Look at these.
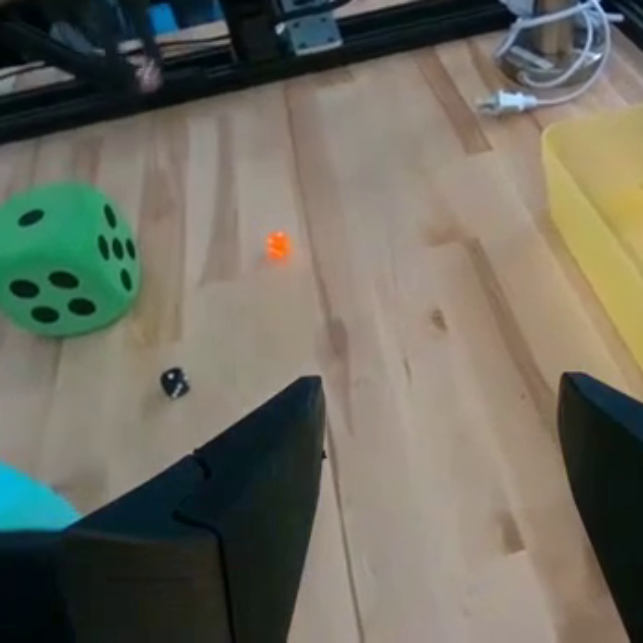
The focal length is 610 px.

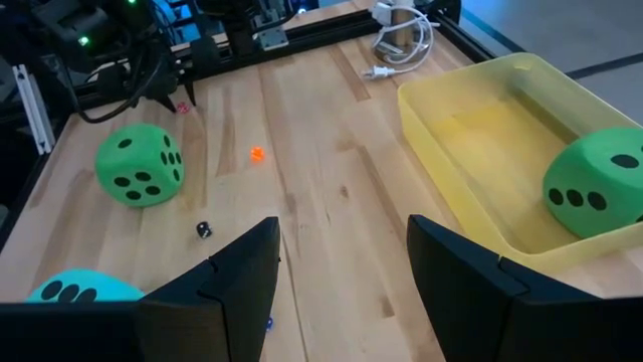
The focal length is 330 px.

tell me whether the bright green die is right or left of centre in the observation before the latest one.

left

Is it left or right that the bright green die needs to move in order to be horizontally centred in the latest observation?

right

